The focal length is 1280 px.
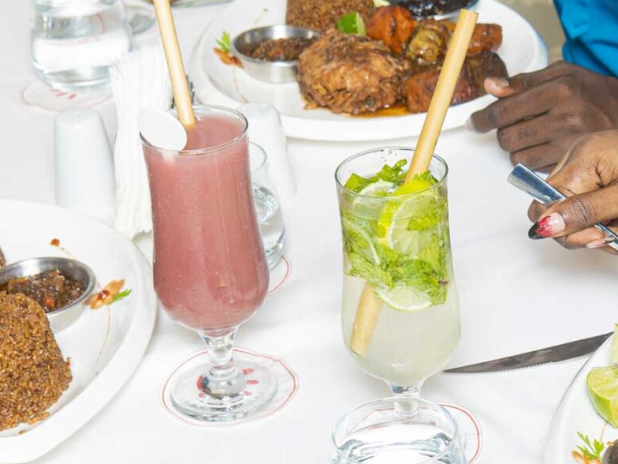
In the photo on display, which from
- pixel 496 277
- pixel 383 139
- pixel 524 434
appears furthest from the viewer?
pixel 383 139

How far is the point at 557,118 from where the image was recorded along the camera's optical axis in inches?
61.8

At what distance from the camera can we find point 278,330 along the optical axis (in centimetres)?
133

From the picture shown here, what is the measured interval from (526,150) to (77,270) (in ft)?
1.87

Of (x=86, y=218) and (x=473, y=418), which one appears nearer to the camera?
(x=473, y=418)

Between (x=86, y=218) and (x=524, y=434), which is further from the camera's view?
(x=86, y=218)

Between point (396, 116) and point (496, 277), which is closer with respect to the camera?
point (496, 277)

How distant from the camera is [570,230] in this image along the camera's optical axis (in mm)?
1283

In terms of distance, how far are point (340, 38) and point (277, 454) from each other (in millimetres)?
804

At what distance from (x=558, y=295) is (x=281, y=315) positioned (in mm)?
293

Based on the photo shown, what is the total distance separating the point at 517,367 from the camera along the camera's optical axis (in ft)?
4.01

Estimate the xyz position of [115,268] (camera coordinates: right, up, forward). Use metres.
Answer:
(-0.21, -0.04, 1.43)

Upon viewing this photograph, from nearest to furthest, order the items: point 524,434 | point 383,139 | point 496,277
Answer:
point 524,434 < point 496,277 < point 383,139

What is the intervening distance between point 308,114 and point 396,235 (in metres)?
0.74

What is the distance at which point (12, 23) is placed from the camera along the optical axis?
86.0 inches

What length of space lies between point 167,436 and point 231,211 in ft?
0.71

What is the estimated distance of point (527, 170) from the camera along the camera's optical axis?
1388 mm

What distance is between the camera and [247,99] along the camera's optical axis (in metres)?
1.83

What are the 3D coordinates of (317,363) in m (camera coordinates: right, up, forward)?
(0.01, -0.13, 1.27)

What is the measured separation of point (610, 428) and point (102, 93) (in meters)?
1.05

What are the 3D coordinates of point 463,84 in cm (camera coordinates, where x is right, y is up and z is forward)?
(21, 20, 171)

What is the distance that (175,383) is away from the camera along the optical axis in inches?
49.7

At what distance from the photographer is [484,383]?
121 cm
